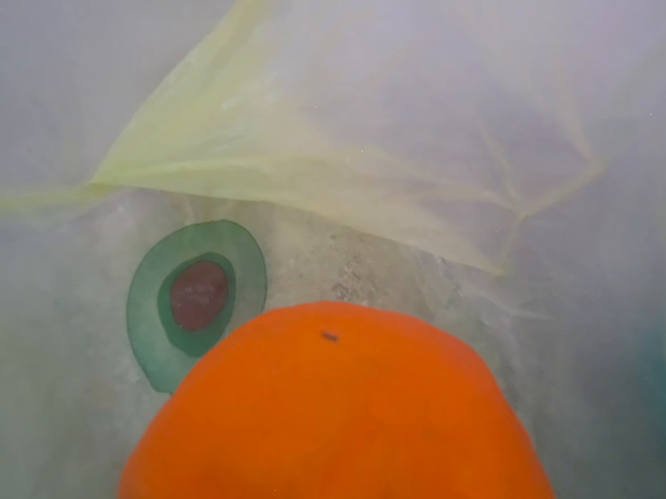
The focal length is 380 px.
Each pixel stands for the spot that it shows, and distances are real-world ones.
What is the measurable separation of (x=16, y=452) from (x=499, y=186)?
177mm

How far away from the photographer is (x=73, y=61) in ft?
0.523

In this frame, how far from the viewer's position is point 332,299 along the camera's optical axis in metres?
0.130

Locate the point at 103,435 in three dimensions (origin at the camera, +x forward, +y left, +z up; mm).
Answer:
(109, 65, -49)

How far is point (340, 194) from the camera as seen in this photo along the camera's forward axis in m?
0.145

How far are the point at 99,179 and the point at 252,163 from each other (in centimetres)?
5.7

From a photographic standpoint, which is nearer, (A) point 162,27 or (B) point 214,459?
(B) point 214,459

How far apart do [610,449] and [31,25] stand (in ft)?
0.884

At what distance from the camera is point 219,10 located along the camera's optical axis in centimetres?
17.8

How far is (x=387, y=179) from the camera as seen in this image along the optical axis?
0.149 m

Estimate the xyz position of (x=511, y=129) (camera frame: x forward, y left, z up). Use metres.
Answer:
(0.164, -0.075, 0.048)

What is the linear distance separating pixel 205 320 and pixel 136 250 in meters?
0.035

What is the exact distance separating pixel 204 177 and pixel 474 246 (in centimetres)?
10.3

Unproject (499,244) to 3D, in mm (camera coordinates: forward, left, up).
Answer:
(143, -60, 2)

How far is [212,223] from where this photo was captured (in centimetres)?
13.6

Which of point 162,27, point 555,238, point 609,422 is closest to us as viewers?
point 609,422

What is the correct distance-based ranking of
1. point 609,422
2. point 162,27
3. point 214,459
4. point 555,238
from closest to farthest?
point 214,459, point 609,422, point 555,238, point 162,27

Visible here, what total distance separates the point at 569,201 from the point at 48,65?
220 mm

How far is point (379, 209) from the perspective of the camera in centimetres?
14.4

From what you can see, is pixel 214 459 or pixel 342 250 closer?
pixel 214 459

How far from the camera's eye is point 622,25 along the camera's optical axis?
0.195 metres

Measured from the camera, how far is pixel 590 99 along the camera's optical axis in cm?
17.3

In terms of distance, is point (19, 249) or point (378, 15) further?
point (378, 15)
